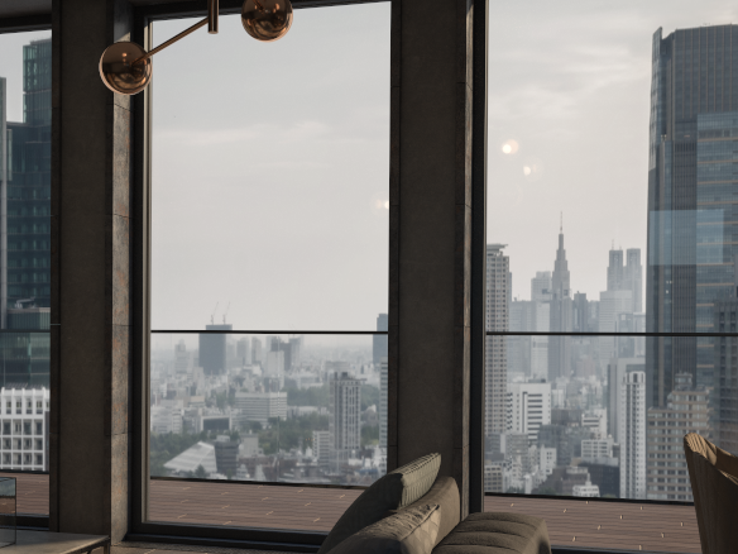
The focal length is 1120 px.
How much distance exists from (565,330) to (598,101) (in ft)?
3.79

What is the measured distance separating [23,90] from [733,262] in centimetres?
405

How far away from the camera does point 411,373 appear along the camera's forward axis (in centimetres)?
561

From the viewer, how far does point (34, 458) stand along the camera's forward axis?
251 inches

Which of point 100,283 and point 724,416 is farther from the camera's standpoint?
point 100,283

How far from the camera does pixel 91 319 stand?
604cm

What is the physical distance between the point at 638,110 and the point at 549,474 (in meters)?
1.87

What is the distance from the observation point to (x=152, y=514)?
6184 millimetres

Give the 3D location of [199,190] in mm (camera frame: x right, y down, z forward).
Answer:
(-950, -482, 6226)

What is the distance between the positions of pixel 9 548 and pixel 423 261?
2.48 metres

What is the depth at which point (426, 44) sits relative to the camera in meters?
5.69

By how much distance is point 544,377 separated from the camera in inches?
225

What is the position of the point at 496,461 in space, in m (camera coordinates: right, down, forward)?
(0.65, 0.95, 5.76)

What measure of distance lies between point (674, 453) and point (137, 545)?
285 centimetres

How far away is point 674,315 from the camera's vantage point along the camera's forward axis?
560 centimetres

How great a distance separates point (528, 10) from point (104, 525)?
351 cm

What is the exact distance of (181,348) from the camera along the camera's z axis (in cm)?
620

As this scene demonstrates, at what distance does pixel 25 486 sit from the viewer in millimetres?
6383

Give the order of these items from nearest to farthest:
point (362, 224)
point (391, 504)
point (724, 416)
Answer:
point (391, 504)
point (724, 416)
point (362, 224)

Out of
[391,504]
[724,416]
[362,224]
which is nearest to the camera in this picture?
[391,504]

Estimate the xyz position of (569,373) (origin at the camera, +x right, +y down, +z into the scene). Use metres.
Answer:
(1.01, 0.49, 5.70)

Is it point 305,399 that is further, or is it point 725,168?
point 305,399
